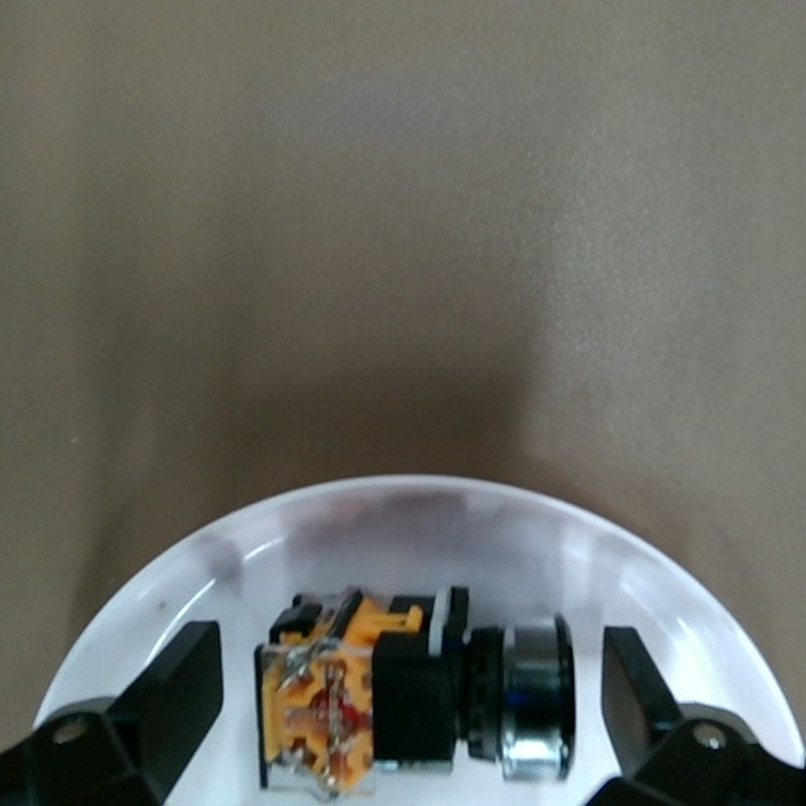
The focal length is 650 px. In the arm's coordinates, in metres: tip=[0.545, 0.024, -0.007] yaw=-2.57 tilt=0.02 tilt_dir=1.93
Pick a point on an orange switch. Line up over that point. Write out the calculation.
Orange switch: at (408, 707)
Where the gripper would land: (418, 642)
Gap right in the picture ≈ 0.000 m
Gap up in the picture ≈ 0.001 m
Picture right, in the arm's axes = (cos(yaw), sin(yaw)) = (cos(-2.57), sin(-2.57)) = (-0.841, -0.541)
Picture up, in the arm's axes = (-sin(yaw), cos(yaw)) = (0.541, -0.841)
Move = gap right × picture right + gap up × picture up = 0.000 × (-0.841, -0.541) + 0.001 × (0.541, -0.841) = (0.001, -0.001) m
Goal = tip + move = (0.545, 0.024) + (0.001, -0.001) = (0.546, 0.023) m
Distance to move = √(0.001² + (-0.001)²) = 0.001 m
Lined up before the move (within 0.02 m)? 0.001 < 0.02, so yes
